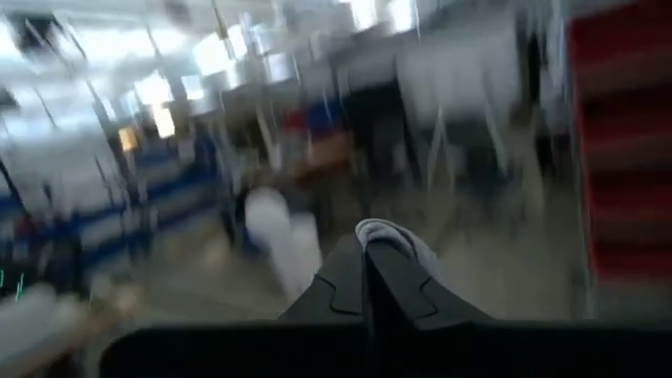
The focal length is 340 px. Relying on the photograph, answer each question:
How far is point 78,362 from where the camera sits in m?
1.261

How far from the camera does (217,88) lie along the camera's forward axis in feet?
13.613

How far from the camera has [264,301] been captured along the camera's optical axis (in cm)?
300.9

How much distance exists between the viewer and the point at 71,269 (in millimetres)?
3709

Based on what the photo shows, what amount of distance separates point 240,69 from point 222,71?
236 millimetres

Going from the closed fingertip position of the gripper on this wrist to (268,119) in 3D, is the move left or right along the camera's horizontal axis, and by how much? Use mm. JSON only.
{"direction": "left", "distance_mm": 866}

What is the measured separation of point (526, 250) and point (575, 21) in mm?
1799

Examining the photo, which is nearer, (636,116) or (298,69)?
(636,116)

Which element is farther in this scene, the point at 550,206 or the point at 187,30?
the point at 187,30

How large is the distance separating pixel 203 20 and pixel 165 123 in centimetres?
132.6

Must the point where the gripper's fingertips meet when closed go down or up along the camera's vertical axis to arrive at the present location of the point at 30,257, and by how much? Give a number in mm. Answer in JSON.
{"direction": "down", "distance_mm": 657}

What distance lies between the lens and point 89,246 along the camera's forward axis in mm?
3847

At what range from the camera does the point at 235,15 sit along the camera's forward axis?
13.184 ft

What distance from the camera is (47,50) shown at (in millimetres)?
3744

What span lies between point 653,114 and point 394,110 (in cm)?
273.0

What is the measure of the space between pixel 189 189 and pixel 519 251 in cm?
371.9

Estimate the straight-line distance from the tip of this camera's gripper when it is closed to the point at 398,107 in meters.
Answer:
4.076

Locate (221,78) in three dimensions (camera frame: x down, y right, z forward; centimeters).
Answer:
(-140.0, -143.7, 413.7)

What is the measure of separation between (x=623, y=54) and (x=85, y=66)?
4907 millimetres

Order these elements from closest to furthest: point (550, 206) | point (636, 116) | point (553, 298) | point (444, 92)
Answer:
point (636, 116) < point (553, 298) < point (550, 206) < point (444, 92)

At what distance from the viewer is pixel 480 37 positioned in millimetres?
3818

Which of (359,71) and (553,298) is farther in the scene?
(359,71)

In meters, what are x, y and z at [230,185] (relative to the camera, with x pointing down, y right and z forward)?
(-0.095, -1.360, 4.273)

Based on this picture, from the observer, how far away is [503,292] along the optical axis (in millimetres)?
2355

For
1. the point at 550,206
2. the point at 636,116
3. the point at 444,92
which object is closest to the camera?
the point at 636,116

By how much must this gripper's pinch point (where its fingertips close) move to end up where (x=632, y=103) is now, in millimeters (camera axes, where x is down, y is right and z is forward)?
(-416, 1295, 1383)

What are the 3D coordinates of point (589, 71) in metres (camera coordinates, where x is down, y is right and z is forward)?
(-0.576, 1.195, 1.602)
